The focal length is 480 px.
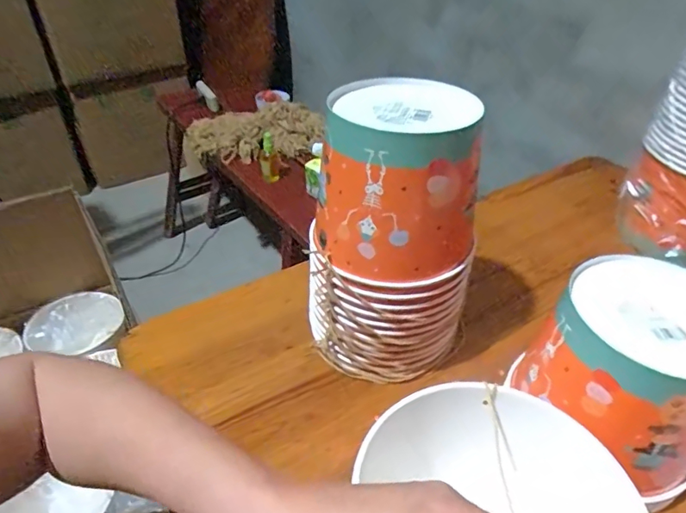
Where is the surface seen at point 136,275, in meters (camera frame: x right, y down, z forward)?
(-0.691, 0.062, 1.611)

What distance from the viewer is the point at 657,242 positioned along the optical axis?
635 mm

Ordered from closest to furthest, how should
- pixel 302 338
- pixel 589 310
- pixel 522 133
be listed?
1. pixel 589 310
2. pixel 302 338
3. pixel 522 133

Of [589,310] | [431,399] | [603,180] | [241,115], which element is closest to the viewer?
[431,399]

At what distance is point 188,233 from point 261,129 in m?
0.608

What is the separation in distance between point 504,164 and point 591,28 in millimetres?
289

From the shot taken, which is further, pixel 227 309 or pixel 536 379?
pixel 227 309

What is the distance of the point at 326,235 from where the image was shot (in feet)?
1.427

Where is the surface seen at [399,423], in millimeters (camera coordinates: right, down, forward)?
(37, 109, 316)

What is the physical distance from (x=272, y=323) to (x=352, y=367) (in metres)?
0.108

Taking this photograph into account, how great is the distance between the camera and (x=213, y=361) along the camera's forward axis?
51.6 centimetres

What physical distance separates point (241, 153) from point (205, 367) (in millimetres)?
868

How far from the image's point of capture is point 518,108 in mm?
992

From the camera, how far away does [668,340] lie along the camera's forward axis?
350 millimetres

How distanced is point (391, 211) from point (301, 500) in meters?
0.230

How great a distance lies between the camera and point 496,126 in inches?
40.60

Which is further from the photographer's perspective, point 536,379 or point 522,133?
point 522,133

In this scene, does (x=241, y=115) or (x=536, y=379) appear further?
(x=241, y=115)

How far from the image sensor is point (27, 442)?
10.91 inches

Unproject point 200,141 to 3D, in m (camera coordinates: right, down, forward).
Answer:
(-0.399, -0.322, 1.347)

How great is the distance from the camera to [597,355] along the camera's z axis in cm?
34.7

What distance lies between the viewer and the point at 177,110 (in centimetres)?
159.9

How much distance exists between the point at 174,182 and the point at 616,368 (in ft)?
5.902
